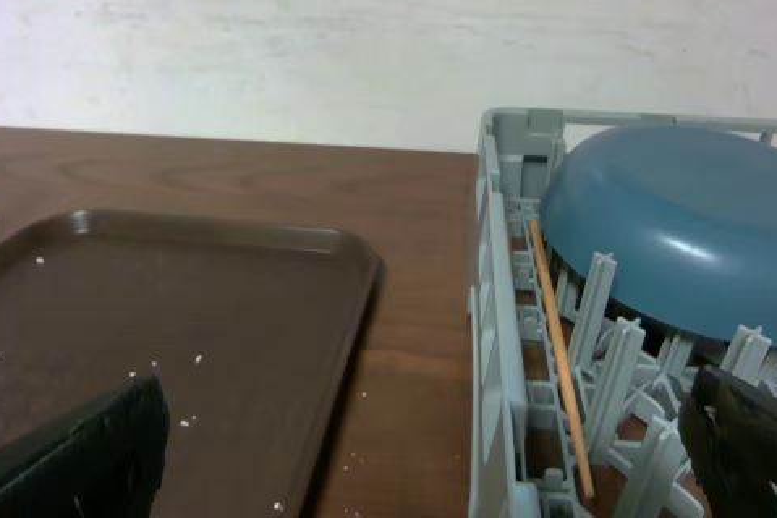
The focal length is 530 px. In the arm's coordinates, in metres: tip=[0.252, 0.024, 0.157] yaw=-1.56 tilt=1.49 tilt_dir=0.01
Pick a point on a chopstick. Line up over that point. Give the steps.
Chopstick: pixel (556, 340)
Going straight down, the gripper lands: below the picture
Offset right in the picture ~ 0.084 m
Offset up in the picture ~ 0.180 m
Picture right, in the arm's axes = (cos(yaw), sin(yaw)) = (cos(-1.56), sin(-1.56)) = (0.011, -1.000)
Picture up, in the arm's axes = (-sin(yaw), cos(yaw)) = (1.000, 0.011)
Move = offset right * picture right + offset up * picture up = 0.084 * (0.011, -1.000) + 0.180 * (1.000, 0.011) = (0.181, -0.082) m
Target = tip + move = (0.252, 0.024) + (0.181, -0.082) = (0.433, -0.058) m
Length of the move = sqrt(0.181**2 + (-0.082)**2) = 0.199 m
Already lined up (within 0.02 m)? 0.199 >= 0.02, so no
